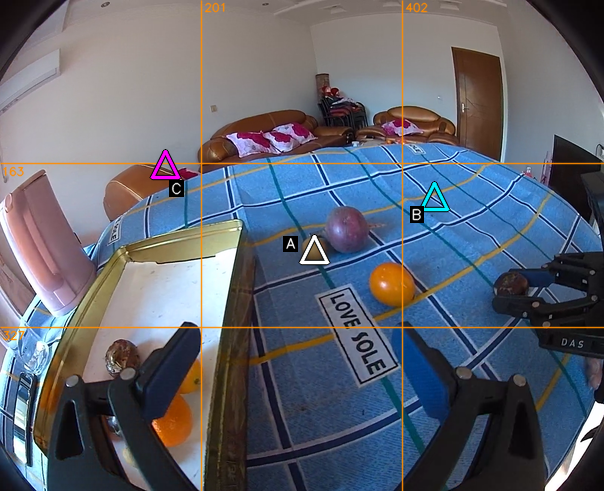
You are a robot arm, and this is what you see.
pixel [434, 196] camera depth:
323 mm
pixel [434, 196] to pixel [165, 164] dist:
2553 mm
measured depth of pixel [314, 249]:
239 mm
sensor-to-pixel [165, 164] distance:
2065 mm
